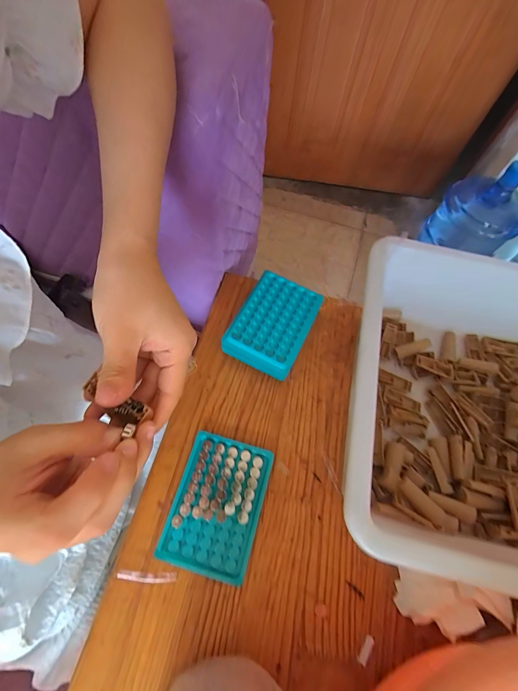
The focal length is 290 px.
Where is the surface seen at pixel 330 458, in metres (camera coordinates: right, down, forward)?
(0.087, 0.137, 0.353)

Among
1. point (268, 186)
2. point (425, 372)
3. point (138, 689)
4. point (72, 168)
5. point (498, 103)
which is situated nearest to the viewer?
point (138, 689)

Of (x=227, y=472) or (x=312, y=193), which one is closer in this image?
(x=227, y=472)

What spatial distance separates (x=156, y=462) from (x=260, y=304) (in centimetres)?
23.4

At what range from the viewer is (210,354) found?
404mm

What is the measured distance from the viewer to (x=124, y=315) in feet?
0.593

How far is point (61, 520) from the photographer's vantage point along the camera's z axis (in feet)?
0.419

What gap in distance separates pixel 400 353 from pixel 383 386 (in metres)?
0.052

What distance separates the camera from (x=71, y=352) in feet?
0.962

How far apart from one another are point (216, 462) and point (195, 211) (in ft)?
0.946

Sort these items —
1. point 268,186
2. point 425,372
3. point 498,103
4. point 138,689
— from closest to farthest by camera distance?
point 138,689 < point 425,372 < point 498,103 < point 268,186

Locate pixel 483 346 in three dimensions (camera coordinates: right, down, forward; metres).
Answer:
(0.314, 0.001, 0.406)

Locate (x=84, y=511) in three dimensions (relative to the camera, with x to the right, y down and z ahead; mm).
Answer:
(-80, 76, 133)

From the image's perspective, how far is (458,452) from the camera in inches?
13.28

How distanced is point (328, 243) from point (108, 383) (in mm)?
1137

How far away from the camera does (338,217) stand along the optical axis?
3.903 feet

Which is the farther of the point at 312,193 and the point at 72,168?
the point at 312,193

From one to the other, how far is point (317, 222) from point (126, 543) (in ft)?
3.896

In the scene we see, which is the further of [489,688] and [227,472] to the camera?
[227,472]

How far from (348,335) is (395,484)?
0.647 feet

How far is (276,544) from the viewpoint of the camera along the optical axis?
1.036 feet

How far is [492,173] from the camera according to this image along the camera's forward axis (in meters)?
0.889

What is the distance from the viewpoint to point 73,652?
1.036 ft
